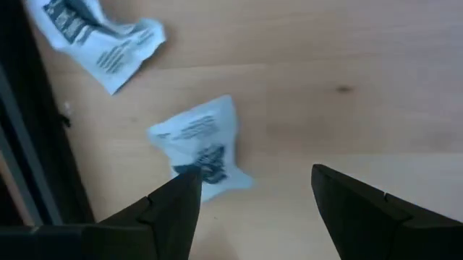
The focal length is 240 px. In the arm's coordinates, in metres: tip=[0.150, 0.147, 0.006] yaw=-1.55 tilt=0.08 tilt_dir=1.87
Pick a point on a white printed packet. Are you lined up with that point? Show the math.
White printed packet: pixel (199, 144)
Where the gripper would land: (255, 158)
Error right in the image ~ -0.026 m
Error up in the image ~ 0.014 m
Image right, in the arm's axes = (cos(yaw), sin(yaw)) = (cos(-1.55), sin(-1.55)) = (0.021, -1.000)
Image up, in the arm's axes = (-sin(yaw), cos(yaw)) = (1.000, 0.021)
Move = error right * image right + error up * image up = -0.026 * (0.021, -1.000) + 0.014 * (1.000, 0.021) = (0.013, 0.026) m
New position = tip + move = (0.150, 0.147) + (0.013, 0.026) = (0.163, 0.173) m
Length of the move = sqrt(0.013**2 + 0.026**2) = 0.029 m
Lined up (within 0.02 m)? 0.029 >= 0.02, so no
